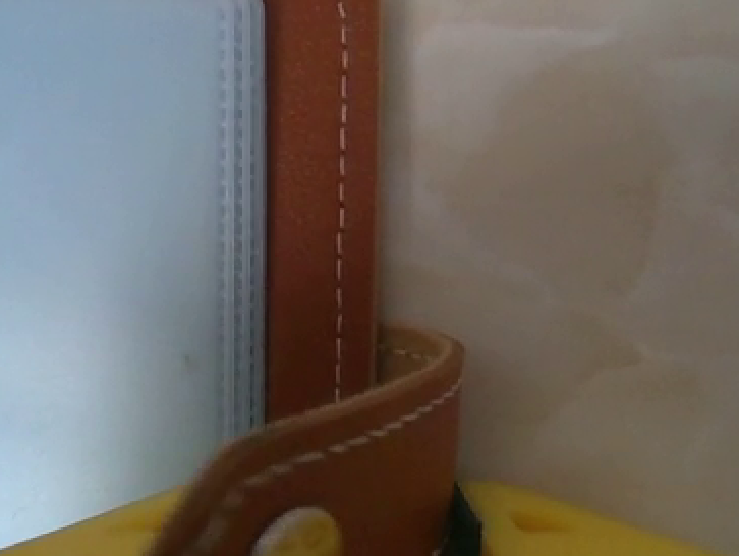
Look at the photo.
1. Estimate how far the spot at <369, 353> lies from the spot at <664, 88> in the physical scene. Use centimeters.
About 4.3 cm
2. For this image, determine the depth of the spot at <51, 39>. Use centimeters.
About 8.4 cm
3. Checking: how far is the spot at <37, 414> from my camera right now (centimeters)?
About 9.3 cm
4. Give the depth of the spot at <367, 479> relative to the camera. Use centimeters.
About 7.6 cm
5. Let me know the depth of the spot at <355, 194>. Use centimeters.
About 8.8 cm
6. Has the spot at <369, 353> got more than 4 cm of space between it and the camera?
Yes
